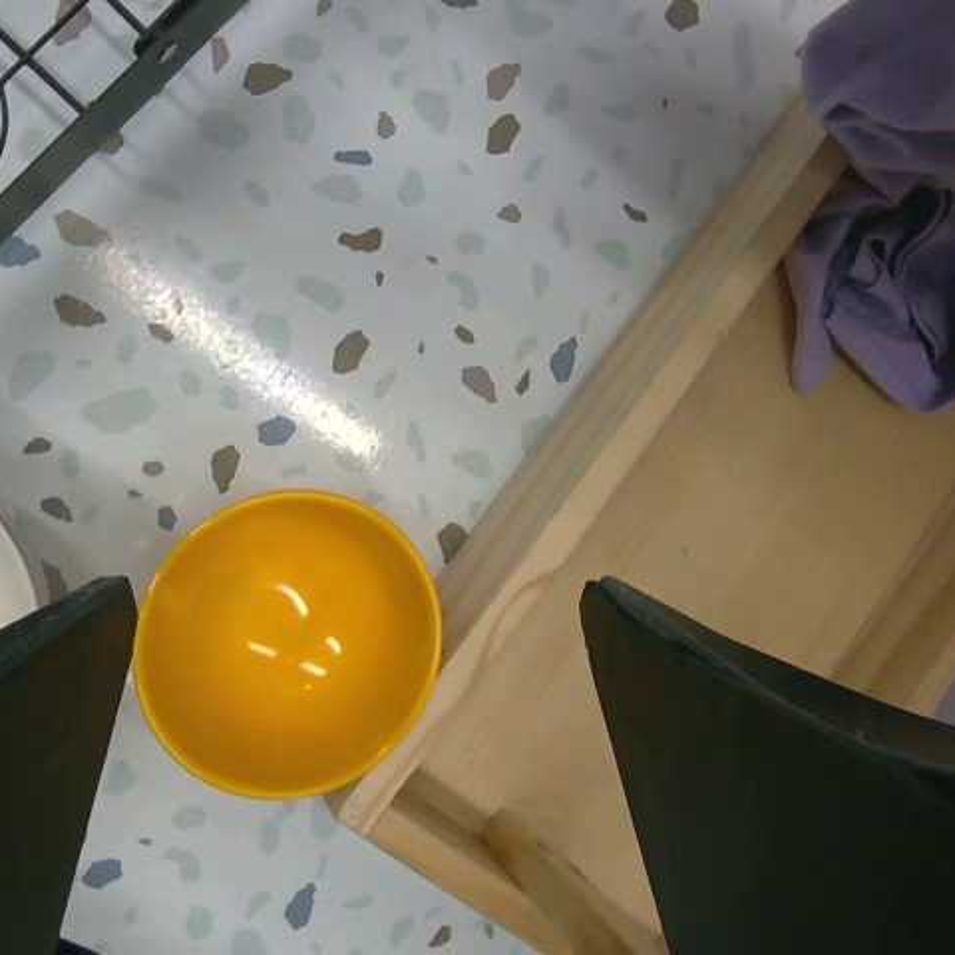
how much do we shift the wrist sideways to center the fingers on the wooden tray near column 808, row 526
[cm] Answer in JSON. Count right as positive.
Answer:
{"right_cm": 23.5}
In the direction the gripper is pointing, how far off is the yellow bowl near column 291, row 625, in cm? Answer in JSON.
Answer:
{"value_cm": 7.6}
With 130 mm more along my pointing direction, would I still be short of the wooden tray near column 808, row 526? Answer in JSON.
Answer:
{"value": true}
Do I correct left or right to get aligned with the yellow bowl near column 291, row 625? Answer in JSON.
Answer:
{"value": "left"}
